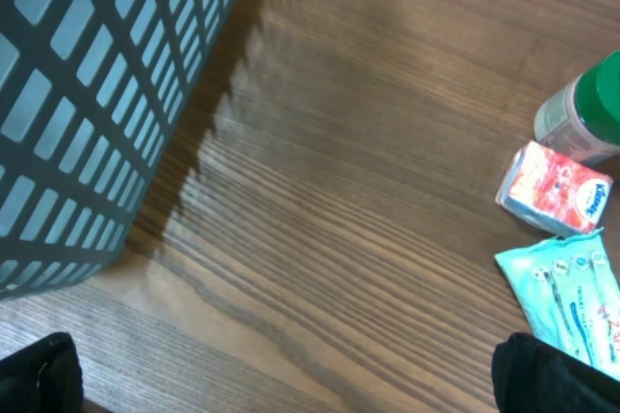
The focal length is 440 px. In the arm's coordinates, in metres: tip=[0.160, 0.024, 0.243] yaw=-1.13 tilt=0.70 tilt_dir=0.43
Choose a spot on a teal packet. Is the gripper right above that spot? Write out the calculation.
Teal packet: pixel (558, 270)
Where the gripper would land: (288, 322)
Error right in the picture ≈ 0.203 m
Error up in the picture ≈ 0.039 m
Picture right, in the arm's axes = (cos(yaw), sin(yaw)) = (cos(-1.13), sin(-1.13)) = (0.427, -0.904)
Picture up, in the arm's axes = (-sin(yaw), cos(yaw)) = (0.904, 0.427)
Move = error right × picture right + error up × picture up = 0.203 × (0.427, -0.904) + 0.039 × (0.904, 0.427) = (0.122, -0.167) m
New position = tip + move = (0.160, 0.024) + (0.122, -0.167) = (0.282, -0.143) m
Length of the move = √(0.122² + (-0.167)²) = 0.207 m
Lined up (within 0.02 m)? 0.207 ≥ 0.02, so no
